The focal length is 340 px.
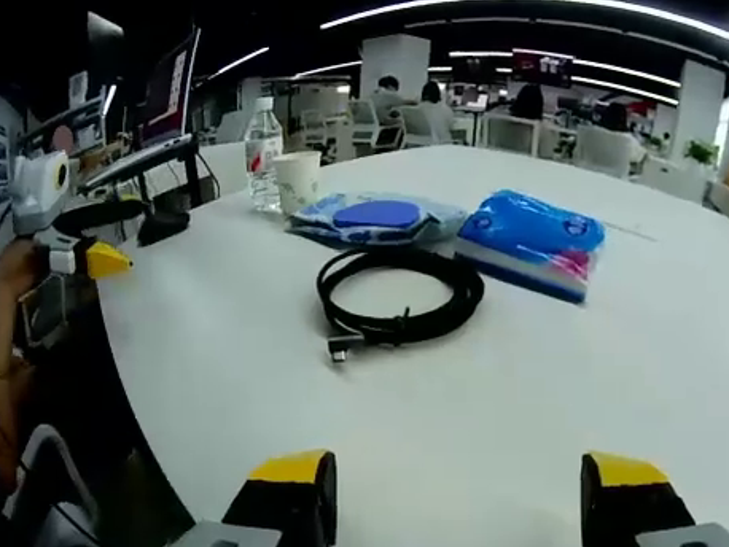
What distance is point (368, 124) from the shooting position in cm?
340.6

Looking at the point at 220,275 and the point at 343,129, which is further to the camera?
the point at 343,129

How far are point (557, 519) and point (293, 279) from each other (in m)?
0.28

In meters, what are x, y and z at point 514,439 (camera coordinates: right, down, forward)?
(0.072, 0.084, 0.141)

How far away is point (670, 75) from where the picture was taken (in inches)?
110.22

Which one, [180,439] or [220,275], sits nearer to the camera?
[180,439]

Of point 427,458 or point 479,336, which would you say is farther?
point 479,336

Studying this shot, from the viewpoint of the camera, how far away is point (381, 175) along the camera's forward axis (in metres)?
0.70

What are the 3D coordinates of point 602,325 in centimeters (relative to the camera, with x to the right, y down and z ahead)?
(18.1, 3.8, 21.0)

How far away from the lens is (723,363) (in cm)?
14.2

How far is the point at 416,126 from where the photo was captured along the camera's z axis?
10.285ft

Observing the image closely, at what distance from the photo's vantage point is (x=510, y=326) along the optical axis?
223 mm

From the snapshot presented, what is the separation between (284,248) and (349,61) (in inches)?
240.15

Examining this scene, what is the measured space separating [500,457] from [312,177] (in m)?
0.42

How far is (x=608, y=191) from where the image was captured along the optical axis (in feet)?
2.04

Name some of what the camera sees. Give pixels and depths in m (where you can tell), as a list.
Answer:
- wipes pack [374,217]: 0.386 m
- blue bag [535,239]: 0.263 m
- bottle [263,155]: 0.484 m
- coiled cable [395,291]

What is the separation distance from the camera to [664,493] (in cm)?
4.5

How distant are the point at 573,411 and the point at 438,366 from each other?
0.283 ft
